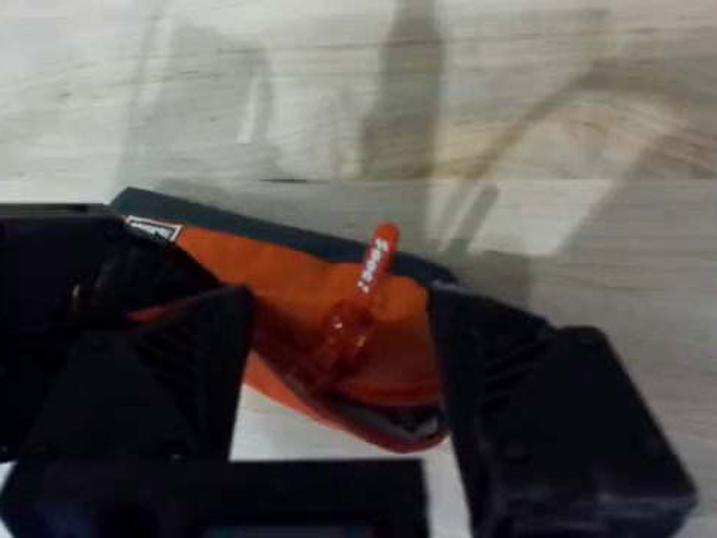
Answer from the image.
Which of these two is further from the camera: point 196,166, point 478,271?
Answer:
point 196,166
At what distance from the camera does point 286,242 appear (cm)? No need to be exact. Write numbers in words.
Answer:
twenty-eight centimetres
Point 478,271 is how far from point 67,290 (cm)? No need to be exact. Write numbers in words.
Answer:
seventeen centimetres
